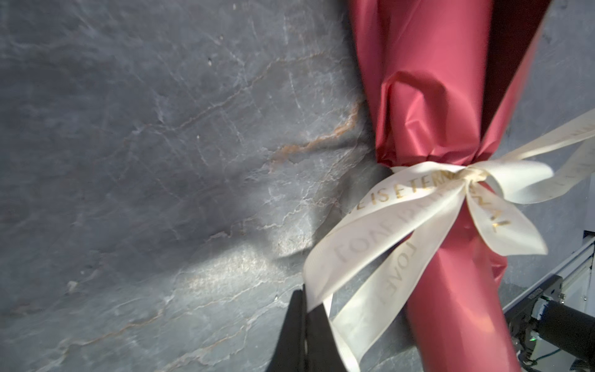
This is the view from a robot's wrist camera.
The camera is separated from the spot at <456, 53> by 10.6 cm.
Looking through the camera, the spot at <351, 177> is about 16.9 cm away.
For the spot at <135, 327> versus the spot at <219, 346>, closer to the camera is the spot at <135, 327>.
The spot at <174, 61> sits 11.2 cm from the camera.
The spot at <82, 240> lies at roughly 10.5 cm from the camera.
